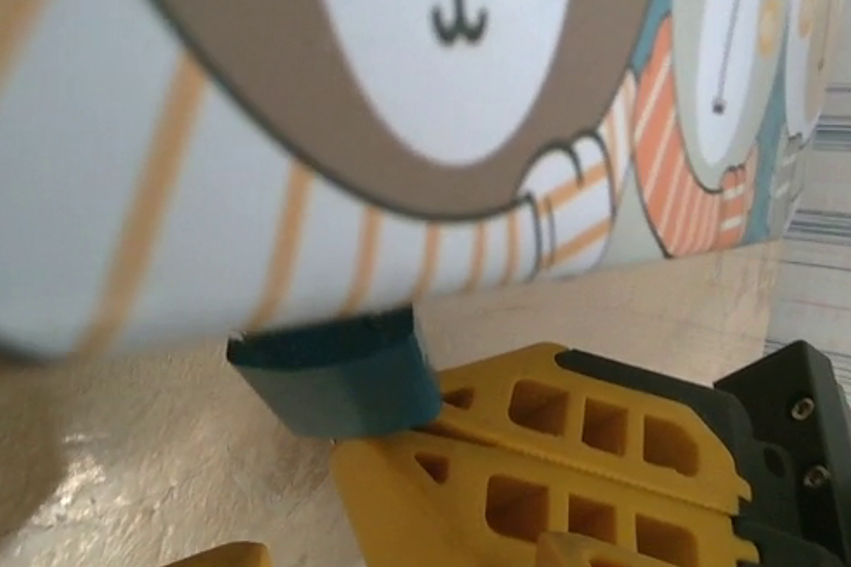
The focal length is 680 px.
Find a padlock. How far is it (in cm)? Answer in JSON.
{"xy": [338, 368], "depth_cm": 8.7}
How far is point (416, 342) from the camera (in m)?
0.089
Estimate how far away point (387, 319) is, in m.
0.086
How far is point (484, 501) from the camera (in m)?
0.108
